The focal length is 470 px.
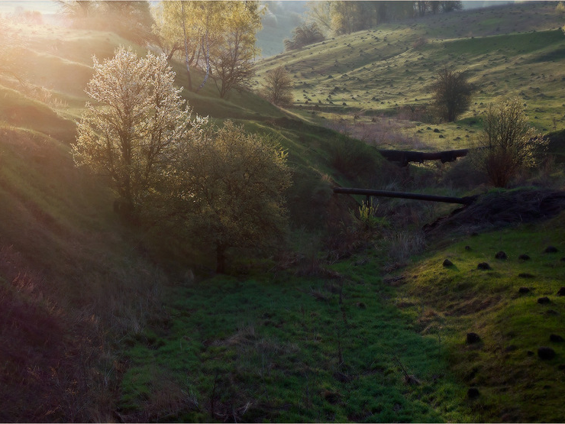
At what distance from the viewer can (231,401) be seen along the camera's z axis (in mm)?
10665

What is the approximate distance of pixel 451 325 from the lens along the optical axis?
14138 mm

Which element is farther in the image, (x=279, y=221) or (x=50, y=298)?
(x=279, y=221)

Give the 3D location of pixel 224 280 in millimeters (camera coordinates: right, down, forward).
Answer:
(-2355, 2801, 19233)

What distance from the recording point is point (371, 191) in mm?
26745

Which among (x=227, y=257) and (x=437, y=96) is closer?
(x=227, y=257)

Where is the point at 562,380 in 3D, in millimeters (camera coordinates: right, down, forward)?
(5688, 3418, 9814)

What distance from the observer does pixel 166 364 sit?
484 inches

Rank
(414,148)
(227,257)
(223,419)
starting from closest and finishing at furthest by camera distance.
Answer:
(223,419), (227,257), (414,148)

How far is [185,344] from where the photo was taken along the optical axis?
13.6 meters

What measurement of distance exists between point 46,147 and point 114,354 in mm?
12709

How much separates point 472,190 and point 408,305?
15.3 metres

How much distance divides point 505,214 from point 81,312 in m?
17.9

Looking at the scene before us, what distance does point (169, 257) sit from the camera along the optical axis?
65.5 ft

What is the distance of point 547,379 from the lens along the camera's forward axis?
9.96m

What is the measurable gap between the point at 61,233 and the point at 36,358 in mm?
7370

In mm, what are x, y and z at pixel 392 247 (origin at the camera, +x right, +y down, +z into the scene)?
(5132, 1648, 22388)

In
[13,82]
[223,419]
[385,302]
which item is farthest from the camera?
[13,82]

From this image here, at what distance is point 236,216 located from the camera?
1934 cm

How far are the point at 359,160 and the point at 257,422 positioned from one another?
95.5 ft

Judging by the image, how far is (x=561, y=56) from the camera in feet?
263

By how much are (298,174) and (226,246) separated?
34.7 feet
